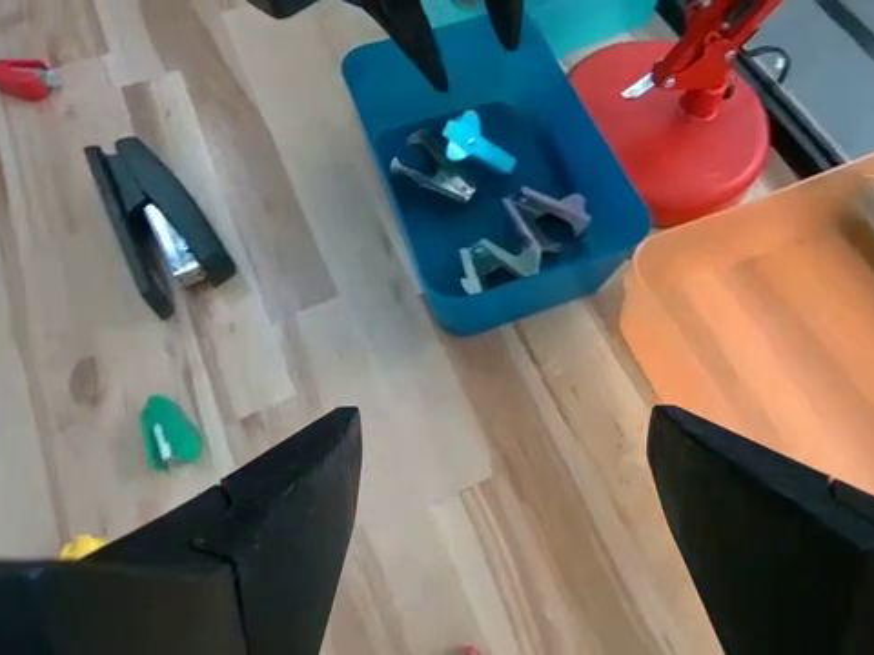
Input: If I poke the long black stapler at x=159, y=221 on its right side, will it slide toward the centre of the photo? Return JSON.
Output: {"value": "no"}
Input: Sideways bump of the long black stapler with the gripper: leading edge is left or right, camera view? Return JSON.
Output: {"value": "left"}
